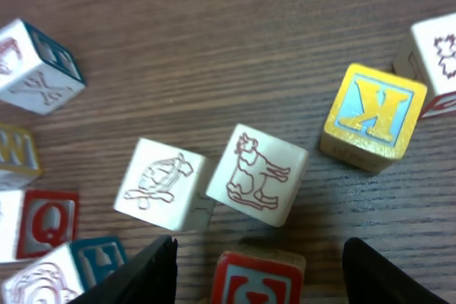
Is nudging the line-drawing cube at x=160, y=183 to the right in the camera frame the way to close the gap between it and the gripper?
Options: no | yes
yes
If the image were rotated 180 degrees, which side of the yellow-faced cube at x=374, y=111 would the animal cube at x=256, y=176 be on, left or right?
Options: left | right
right
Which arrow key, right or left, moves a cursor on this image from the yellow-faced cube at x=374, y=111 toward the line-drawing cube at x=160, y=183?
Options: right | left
left
